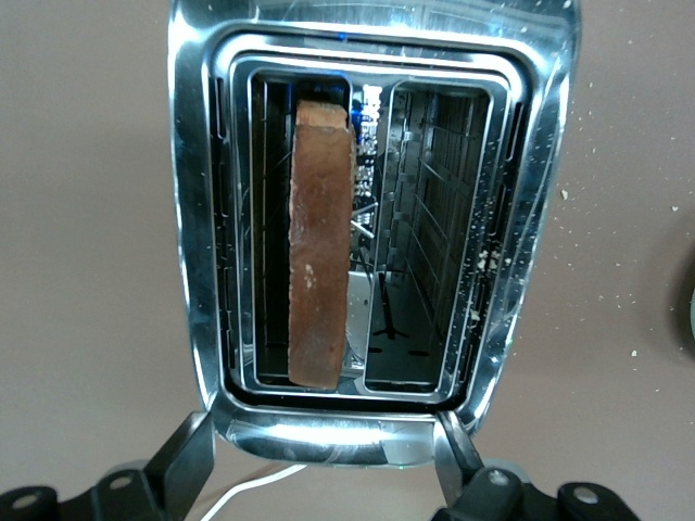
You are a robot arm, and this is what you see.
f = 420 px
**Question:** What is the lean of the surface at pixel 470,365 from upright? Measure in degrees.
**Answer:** 88

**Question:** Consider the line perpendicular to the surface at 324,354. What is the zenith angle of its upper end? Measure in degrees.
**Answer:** 16

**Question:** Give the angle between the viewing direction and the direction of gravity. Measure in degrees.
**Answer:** 22

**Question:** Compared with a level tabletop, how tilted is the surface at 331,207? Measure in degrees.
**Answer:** 25

